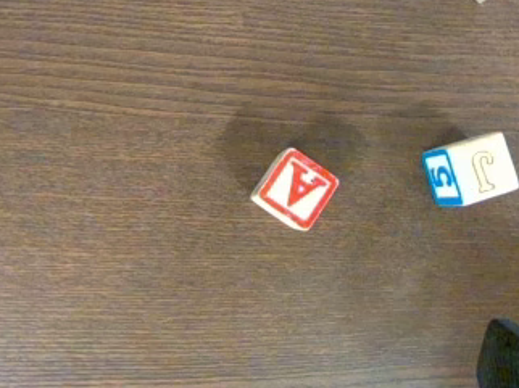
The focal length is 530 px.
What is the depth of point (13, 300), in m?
0.268
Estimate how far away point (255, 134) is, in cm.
28.3
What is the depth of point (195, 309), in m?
0.273
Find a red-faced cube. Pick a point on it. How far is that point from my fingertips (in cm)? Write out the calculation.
Where the fingertips would meet: pixel (221, 352), depth ~ 9.5 cm
Red-faced cube: pixel (295, 189), depth ~ 25.0 cm
Forward = object depth - fingertip depth = 25.0 - 9.5 = 15.5 cm
Right of the fingertips ~ 3.4 cm
Down from the fingertips ~ -2.3 cm
Total distance = sqrt(forward**2 + right**2 + down**2) = sqrt(15.5**2 + 3.4**2 + (-2.3)**2) = 16.0 cm
